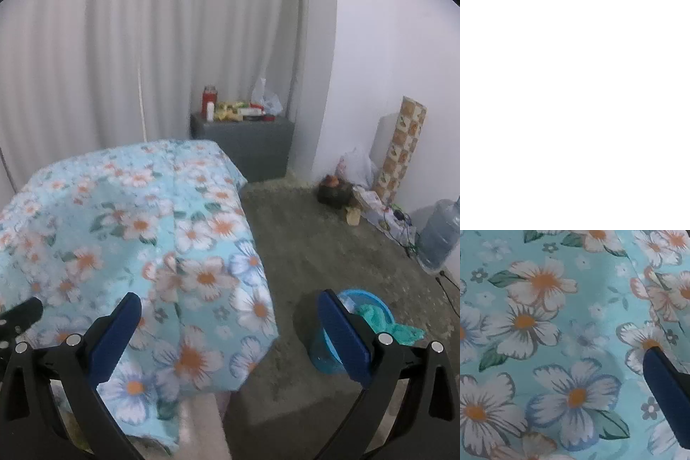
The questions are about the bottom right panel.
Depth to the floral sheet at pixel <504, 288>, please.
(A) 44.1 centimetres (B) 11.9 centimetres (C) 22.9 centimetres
(C) 22.9 centimetres
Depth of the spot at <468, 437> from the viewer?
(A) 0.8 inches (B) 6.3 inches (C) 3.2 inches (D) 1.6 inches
(B) 6.3 inches
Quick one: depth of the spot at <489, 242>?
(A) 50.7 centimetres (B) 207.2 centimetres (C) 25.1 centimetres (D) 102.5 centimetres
(C) 25.1 centimetres
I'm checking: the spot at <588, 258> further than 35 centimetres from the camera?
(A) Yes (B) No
(B) No
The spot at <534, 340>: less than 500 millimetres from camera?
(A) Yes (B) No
(A) Yes
